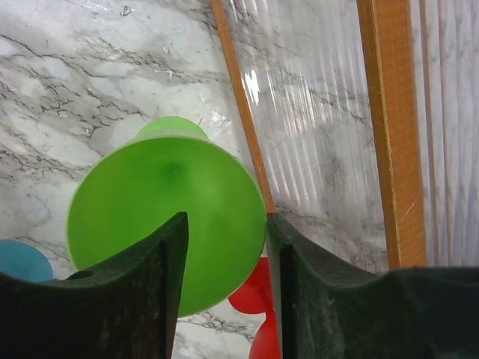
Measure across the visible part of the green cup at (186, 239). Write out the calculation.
Real size ~ 8.5 cm
Edges: (97, 163), (239, 285)
Apparent size = sqrt((239 - 97)**2 + (285 - 163)**2) = 187 px
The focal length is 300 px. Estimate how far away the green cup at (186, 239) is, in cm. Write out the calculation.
Depth = focal length * real size / apparent size = 300 * 8.5 / 187 = 13.6 cm
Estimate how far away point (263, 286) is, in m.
0.335
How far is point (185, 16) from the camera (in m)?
0.249
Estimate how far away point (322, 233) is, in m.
0.339
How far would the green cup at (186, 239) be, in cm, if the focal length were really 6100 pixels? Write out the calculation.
Depth = focal length * real size / apparent size = 6100 * 8.5 / 187 = 277.3 cm
